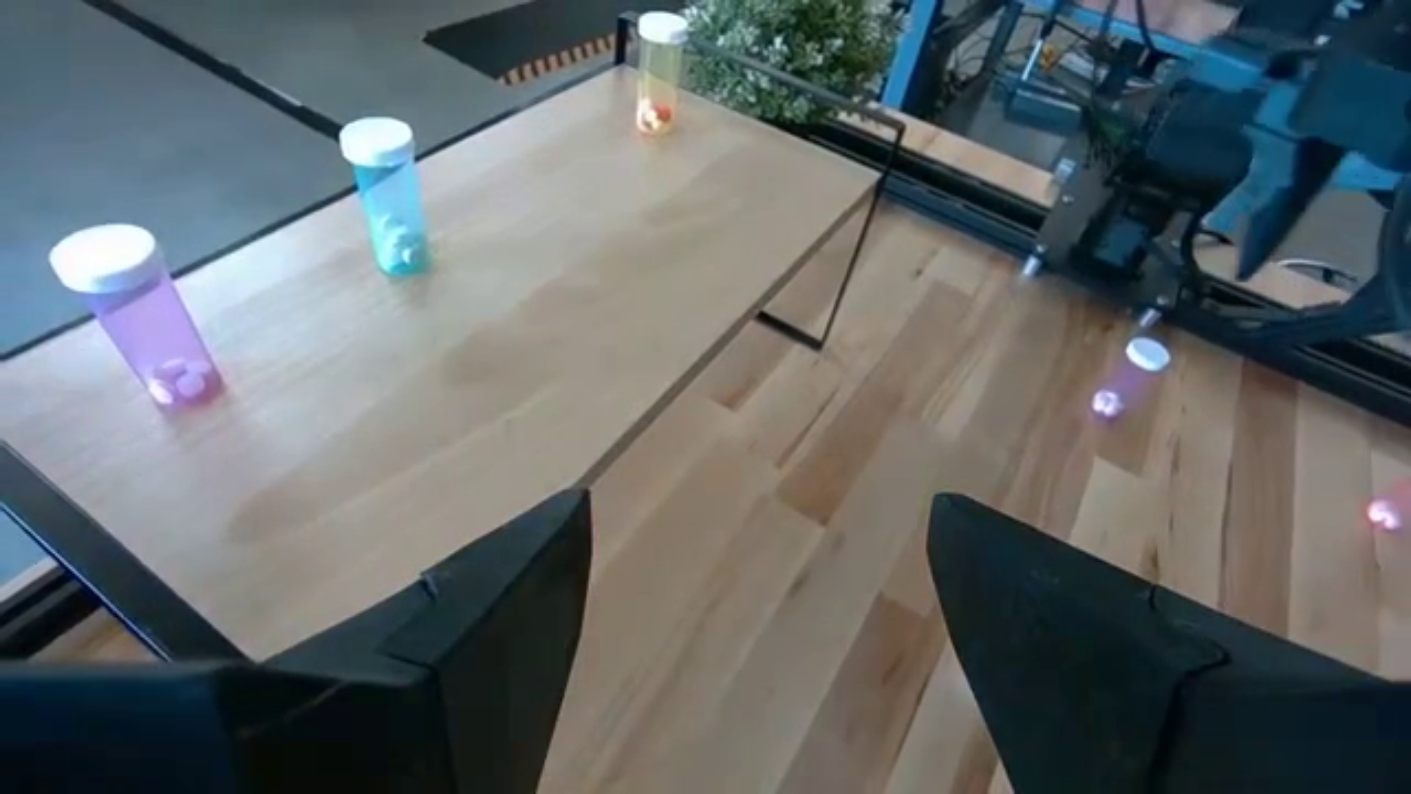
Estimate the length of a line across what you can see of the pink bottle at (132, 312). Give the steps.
Real span ≈ 6.6 cm
Endpoints: (90, 227), (180, 407)
Apparent span = √((180 - 90)² + (407 - 227)²) = 201 px
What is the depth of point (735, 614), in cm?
38.7
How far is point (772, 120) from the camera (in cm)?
55.8
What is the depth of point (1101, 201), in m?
0.620
